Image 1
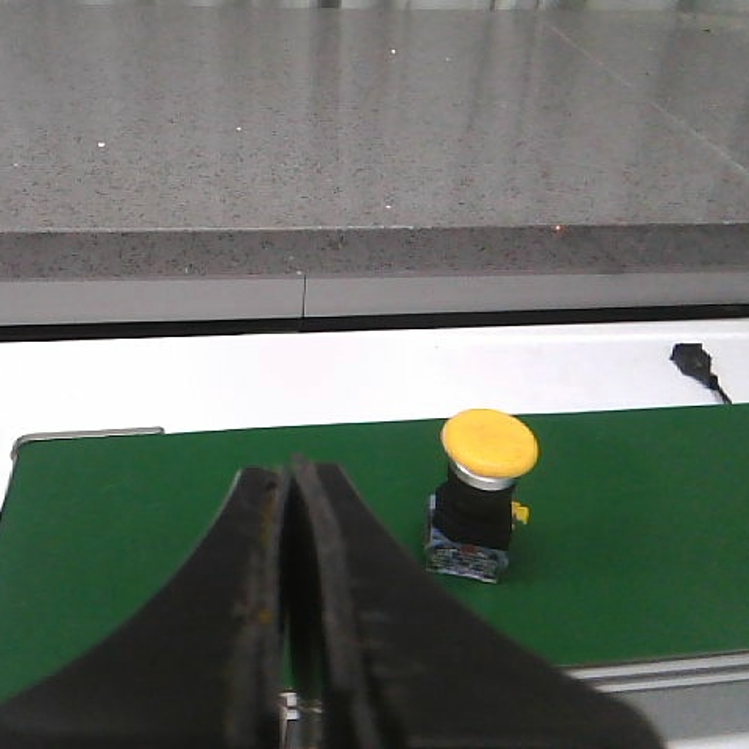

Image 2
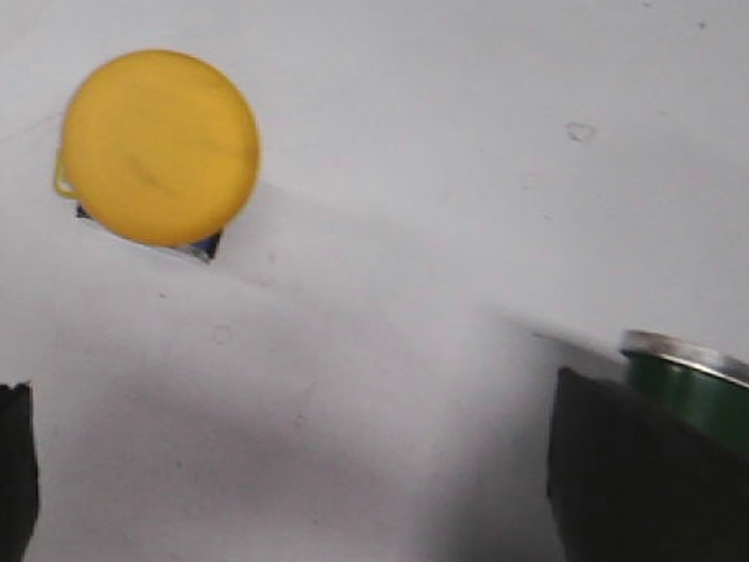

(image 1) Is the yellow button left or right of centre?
right

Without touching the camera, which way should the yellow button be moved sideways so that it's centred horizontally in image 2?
right

